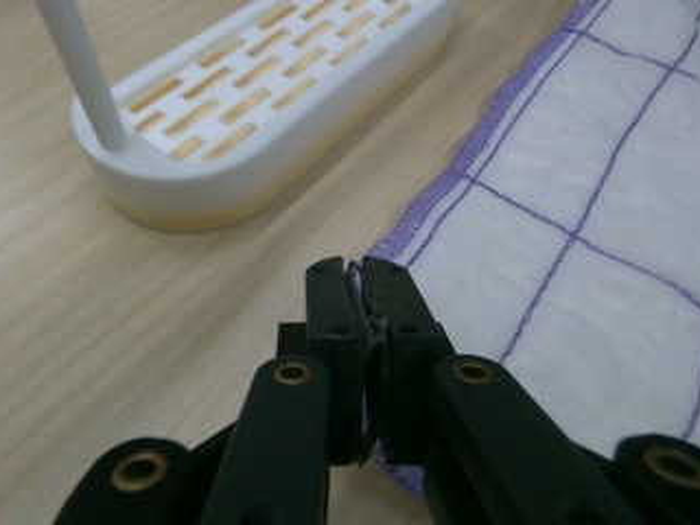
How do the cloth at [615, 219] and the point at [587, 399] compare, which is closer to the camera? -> point at [587, 399]
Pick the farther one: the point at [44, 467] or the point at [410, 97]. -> point at [410, 97]
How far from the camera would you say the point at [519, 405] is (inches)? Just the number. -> 2.5
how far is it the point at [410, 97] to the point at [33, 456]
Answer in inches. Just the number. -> 6.5
